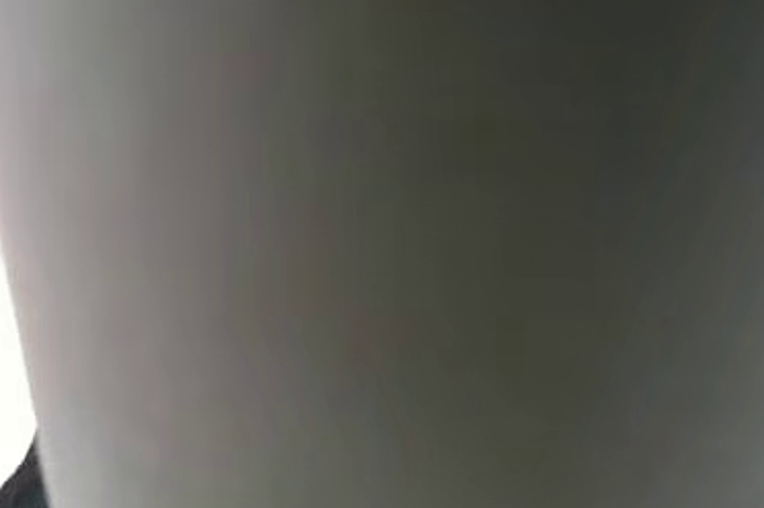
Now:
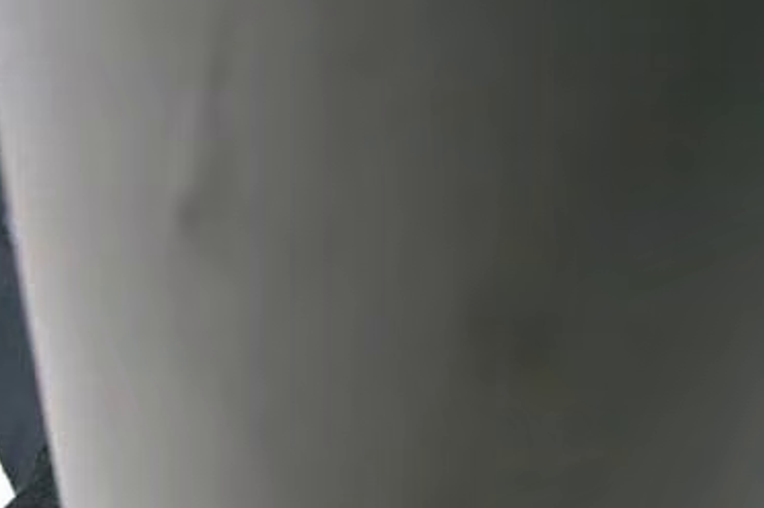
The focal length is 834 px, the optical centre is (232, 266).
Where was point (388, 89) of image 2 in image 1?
out of view
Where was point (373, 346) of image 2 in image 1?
out of view
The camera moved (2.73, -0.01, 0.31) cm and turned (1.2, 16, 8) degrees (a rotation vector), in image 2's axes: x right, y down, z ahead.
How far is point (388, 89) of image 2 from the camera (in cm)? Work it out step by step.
In image 1: out of view, so can't triangulate
Depth by eye ≈ 4.2 cm
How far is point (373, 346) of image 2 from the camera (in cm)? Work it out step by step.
In image 1: out of view, so can't triangulate
Depth by eye ≈ 4.7 cm
